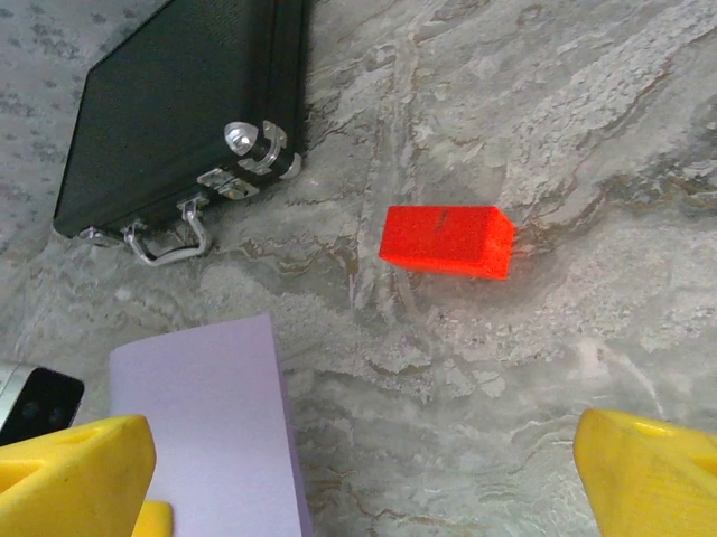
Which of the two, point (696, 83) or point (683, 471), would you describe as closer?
point (683, 471)

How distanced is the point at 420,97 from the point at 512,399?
19.2 centimetres

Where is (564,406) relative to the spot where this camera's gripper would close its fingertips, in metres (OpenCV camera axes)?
(0.088, 0.025, 0.097)

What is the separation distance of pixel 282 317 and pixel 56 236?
495 millimetres

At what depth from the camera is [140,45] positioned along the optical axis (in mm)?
417

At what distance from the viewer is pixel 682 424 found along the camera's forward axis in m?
0.17

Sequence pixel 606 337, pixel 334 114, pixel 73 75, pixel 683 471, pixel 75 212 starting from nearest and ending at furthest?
pixel 683 471
pixel 606 337
pixel 334 114
pixel 75 212
pixel 73 75

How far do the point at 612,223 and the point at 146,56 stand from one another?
41.5 centimetres

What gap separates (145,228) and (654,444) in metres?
0.43

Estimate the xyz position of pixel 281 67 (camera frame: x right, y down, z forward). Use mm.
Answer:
(-58, -150, 323)

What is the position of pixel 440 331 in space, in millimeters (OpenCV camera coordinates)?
(43, 33, 233)

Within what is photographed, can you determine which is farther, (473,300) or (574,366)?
(473,300)

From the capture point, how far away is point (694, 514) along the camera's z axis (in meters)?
0.06

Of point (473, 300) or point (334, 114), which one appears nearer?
point (473, 300)

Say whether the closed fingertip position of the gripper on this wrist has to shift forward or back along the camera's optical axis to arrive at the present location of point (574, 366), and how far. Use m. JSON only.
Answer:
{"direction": "forward", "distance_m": 0.098}

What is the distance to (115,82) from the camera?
434 millimetres

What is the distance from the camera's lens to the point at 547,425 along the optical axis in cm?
19.2

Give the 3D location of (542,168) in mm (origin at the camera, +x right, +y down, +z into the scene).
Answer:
(93, -51, 222)

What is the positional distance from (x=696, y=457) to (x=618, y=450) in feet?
0.04

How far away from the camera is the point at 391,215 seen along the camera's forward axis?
23.4 centimetres

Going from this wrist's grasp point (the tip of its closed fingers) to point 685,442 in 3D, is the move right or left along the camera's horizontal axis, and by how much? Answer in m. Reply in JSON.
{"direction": "right", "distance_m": 0.054}

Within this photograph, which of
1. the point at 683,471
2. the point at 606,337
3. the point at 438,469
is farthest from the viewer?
the point at 438,469

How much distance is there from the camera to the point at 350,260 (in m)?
0.28

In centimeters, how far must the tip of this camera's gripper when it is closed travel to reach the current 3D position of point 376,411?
15.7

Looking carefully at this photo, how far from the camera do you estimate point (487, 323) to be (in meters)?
0.22

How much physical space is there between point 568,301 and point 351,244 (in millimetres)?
136

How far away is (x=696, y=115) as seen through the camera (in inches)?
7.39
